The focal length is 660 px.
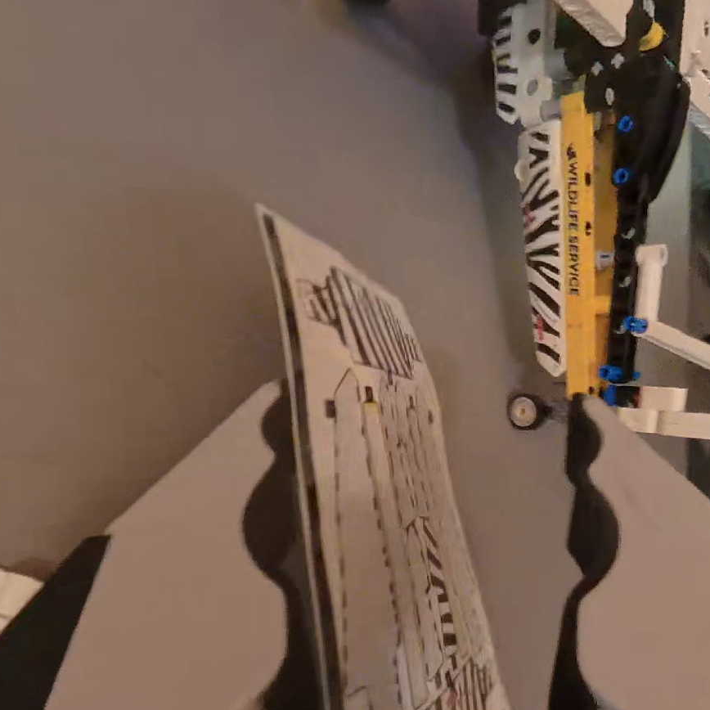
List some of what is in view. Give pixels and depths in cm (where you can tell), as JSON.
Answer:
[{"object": "grey table", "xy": [44, 12], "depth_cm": 18.0}, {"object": "yellow-and-white lego plane model", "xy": [579, 29]}, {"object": "zebra-striped paper sticker sheet", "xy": [397, 530], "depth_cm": 17.4}]

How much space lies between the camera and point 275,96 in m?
0.224

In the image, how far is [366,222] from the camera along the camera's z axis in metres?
0.235

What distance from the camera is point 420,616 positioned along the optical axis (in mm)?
173

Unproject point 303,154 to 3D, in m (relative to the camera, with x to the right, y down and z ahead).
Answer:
(-0.013, -0.061, 0.224)

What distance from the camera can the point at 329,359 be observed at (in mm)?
163

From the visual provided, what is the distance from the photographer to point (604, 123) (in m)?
0.229

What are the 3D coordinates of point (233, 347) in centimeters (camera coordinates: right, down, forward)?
(-3.0, -0.1, 18.2)

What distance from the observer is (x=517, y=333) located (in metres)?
0.278

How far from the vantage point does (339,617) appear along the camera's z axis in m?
0.144

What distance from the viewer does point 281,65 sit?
0.231 metres
